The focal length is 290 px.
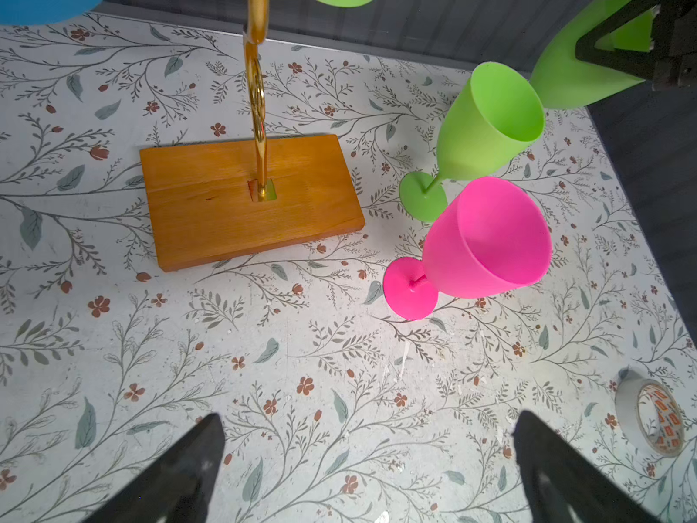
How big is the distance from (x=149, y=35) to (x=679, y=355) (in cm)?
89.0

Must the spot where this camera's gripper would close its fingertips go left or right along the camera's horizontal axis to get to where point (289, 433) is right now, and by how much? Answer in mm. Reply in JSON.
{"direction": "left", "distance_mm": 62}

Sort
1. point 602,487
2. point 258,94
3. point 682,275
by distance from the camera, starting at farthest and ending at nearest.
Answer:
point 682,275
point 258,94
point 602,487

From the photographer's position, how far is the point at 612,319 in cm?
43.2

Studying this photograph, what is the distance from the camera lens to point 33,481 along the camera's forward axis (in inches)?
9.31

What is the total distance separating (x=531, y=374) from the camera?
1.207 ft

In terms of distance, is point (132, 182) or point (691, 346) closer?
point (132, 182)

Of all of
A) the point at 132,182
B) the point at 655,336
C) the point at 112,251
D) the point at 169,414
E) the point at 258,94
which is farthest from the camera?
the point at 655,336

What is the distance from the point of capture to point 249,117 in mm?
379

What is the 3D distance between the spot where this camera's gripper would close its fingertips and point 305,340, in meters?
0.23

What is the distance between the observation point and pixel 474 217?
0.851 feet

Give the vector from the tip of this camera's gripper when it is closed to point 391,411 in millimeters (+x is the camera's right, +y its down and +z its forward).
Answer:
(41, 100, 219)

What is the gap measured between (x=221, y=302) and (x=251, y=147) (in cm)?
16.6

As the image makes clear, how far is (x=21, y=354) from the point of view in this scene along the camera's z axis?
10.15 inches

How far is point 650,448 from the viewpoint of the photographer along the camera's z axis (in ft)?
1.16

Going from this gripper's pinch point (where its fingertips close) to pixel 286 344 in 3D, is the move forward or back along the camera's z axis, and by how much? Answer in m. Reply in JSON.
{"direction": "forward", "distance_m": 0.215}

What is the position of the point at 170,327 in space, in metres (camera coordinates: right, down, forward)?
(-0.166, 0.058, 0.288)

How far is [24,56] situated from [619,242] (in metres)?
0.85

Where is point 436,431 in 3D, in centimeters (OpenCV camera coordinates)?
(9.8, 17.5, 31.8)

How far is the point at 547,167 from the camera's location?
0.50 meters

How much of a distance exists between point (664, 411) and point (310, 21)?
756mm

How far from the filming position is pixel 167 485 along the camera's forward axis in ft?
0.23

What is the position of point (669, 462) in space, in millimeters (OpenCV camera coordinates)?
(450, 264, 379)

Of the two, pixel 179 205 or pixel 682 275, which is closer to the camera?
pixel 179 205

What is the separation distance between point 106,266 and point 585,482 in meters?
0.36

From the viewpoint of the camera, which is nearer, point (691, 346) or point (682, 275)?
point (691, 346)

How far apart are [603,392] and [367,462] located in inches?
13.86
